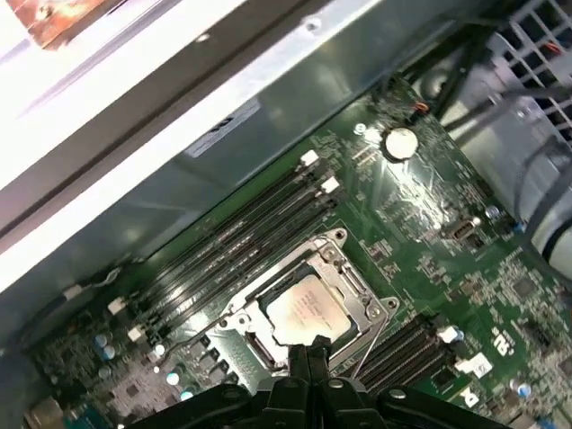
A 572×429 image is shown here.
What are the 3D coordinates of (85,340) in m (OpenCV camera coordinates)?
(-0.132, 0.083, 0.231)

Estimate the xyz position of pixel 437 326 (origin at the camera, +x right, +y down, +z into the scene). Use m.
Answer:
(0.092, 0.068, 0.215)

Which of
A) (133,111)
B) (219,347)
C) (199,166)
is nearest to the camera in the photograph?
(133,111)

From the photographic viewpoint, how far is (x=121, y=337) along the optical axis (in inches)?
9.08

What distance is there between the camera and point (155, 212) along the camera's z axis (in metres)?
0.163

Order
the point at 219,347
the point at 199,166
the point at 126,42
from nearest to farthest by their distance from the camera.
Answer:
1. the point at 199,166
2. the point at 219,347
3. the point at 126,42

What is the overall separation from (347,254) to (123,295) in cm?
14.8

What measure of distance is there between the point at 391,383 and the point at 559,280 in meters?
0.125

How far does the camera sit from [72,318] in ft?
0.758

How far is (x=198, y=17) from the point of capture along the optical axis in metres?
0.250

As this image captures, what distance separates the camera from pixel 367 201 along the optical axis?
23.2 centimetres

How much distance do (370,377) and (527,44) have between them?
0.747ft

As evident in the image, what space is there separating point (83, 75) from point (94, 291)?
0.153 m

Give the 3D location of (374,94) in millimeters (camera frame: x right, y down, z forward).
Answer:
(58, -78, 232)

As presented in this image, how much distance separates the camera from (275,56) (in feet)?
0.265

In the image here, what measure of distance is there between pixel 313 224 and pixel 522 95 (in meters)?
0.166

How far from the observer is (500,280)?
23.0 cm

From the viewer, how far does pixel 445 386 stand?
20.5 centimetres

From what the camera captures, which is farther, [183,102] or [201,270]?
[201,270]

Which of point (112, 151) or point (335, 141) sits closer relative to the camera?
point (112, 151)

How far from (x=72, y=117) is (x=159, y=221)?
132 mm

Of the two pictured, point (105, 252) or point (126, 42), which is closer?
point (105, 252)

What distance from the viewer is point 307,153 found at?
0.214m
